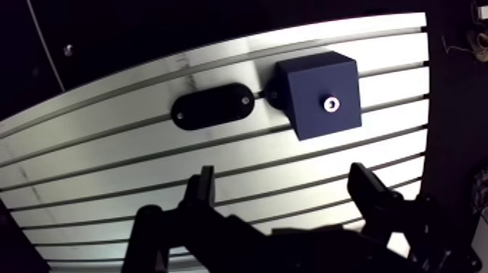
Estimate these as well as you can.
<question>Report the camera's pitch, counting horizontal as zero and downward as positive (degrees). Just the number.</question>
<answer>65</answer>
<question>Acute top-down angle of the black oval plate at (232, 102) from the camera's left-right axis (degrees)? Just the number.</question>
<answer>11</answer>
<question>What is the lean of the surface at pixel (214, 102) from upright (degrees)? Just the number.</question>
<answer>84</answer>
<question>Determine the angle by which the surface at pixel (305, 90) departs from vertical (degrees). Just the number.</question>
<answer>88</answer>
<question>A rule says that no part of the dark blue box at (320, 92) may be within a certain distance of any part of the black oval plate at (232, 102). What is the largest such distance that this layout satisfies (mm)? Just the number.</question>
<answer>31</answer>
